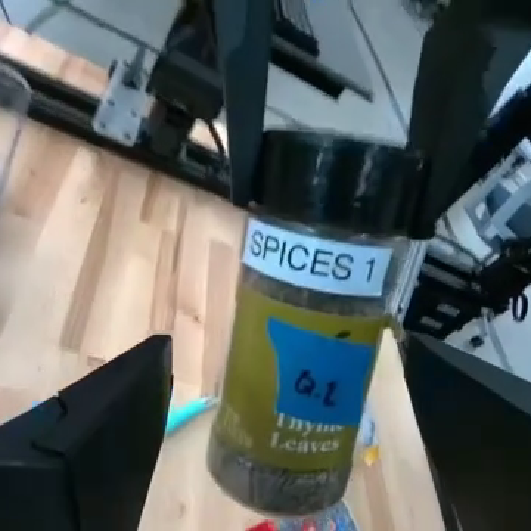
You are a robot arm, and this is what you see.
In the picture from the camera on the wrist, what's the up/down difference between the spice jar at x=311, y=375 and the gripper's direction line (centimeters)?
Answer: down 0.9 centimeters
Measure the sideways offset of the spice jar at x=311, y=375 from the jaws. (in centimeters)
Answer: right 0.5 centimeters
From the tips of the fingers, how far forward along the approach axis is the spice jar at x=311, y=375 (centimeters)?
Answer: ~0.6 centimeters
